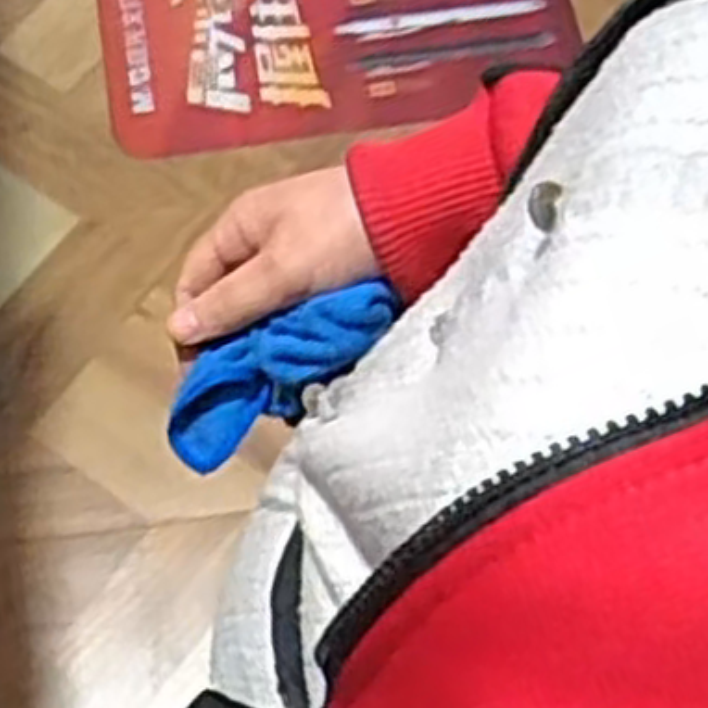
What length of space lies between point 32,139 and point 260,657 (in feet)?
4.073

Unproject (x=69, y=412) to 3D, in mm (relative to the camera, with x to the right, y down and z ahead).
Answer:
(-311, 64, 1452)

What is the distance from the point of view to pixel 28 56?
1631 millimetres

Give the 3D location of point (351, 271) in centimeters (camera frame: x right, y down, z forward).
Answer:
(-0.1, -3.2, 51.8)

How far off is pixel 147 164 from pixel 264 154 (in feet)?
0.455

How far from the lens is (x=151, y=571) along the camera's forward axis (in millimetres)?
1377

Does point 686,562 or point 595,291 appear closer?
point 686,562

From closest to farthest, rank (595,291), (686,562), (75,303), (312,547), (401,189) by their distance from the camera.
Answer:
(686,562) → (595,291) → (312,547) → (401,189) → (75,303)

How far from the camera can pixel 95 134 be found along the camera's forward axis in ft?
5.297

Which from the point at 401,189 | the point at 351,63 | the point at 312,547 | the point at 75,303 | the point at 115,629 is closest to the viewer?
the point at 312,547

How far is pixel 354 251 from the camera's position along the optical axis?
20.35 inches

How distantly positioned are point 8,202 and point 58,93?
16.5 cm

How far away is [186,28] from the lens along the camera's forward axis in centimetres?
166.0

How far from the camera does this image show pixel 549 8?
1672 millimetres

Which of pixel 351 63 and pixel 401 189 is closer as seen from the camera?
pixel 401 189

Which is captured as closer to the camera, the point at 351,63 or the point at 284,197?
the point at 284,197

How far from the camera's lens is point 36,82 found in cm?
161.8

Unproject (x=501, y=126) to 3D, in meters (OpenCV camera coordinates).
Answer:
(0.055, -0.085, 0.509)

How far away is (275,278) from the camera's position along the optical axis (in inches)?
20.53

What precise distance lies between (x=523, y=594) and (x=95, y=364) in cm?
128.4

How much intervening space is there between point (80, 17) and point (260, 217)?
1.220 meters

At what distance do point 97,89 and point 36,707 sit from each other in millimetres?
747

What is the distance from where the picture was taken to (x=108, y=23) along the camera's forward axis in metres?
1.657
